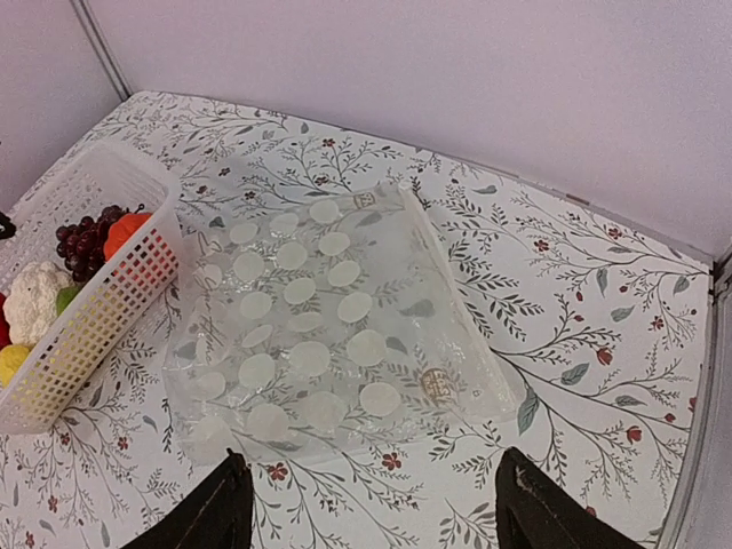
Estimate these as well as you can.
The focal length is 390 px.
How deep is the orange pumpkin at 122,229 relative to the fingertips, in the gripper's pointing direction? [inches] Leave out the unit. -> 10.6
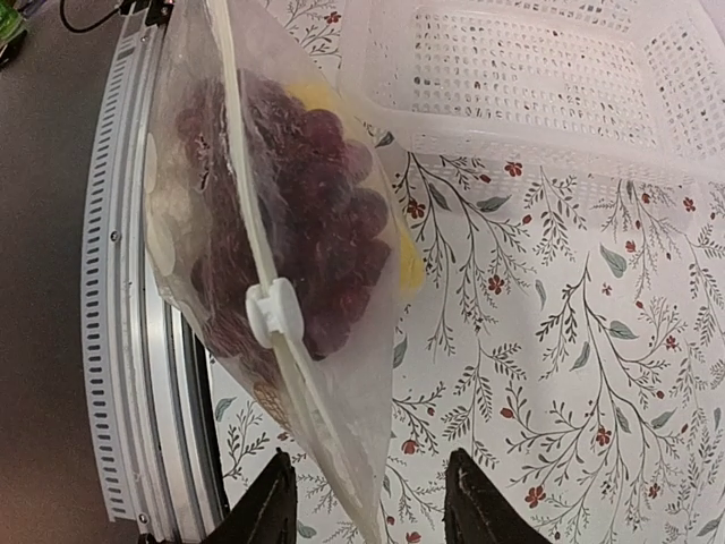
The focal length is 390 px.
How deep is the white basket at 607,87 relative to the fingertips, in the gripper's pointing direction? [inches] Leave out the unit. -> 12.0
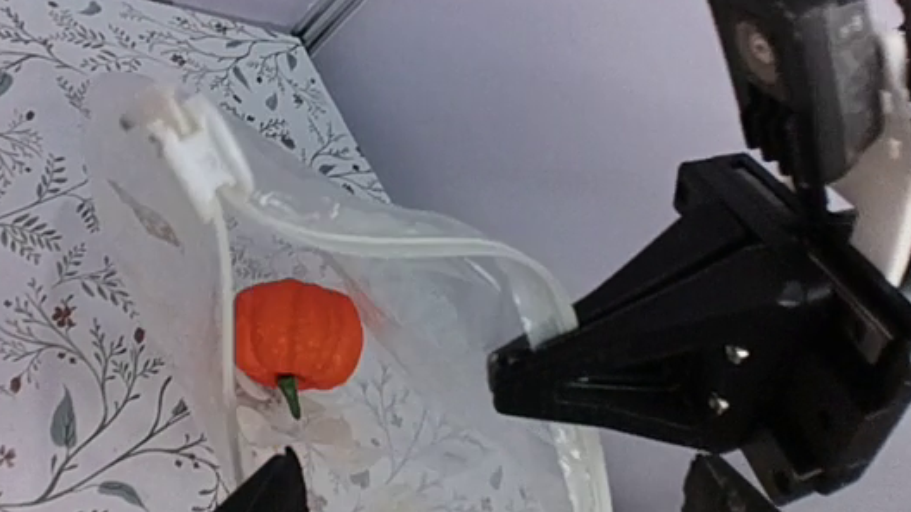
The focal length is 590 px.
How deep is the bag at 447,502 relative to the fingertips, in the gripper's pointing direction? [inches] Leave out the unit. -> 7.6
